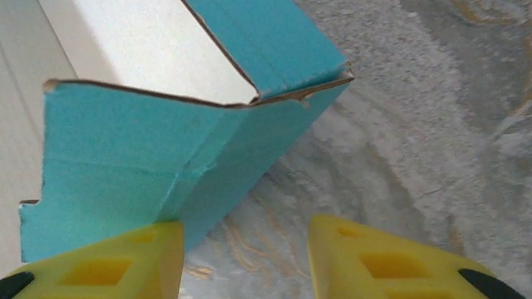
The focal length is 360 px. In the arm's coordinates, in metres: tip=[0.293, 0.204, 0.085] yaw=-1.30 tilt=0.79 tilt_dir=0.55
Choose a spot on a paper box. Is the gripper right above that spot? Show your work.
Paper box: pixel (214, 127)
Spot straight below the gripper: (286, 224)
Error right in the picture ~ 0.005 m (measured parallel to the ground, though from here the point appears left of the landing spot)
Error up in the picture ~ 0.021 m
Picture right, in the arm's axes = (cos(yaw), sin(yaw)) = (cos(-1.30), sin(-1.30)) = (0.267, -0.964)
Picture up, in the arm's axes = (-sin(yaw), cos(yaw)) = (0.964, 0.267)
Move = error right * picture right + error up * picture up = 0.005 * (0.267, -0.964) + 0.021 * (0.964, 0.267) = (0.022, 0.001) m
New position = tip + move = (0.293, 0.204) + (0.022, 0.001) = (0.315, 0.205) m
Distance to move = sqrt(0.022**2 + 0.001**2) = 0.022 m
Lined up (within 0.02 m)? 0.022 >= 0.02, so no
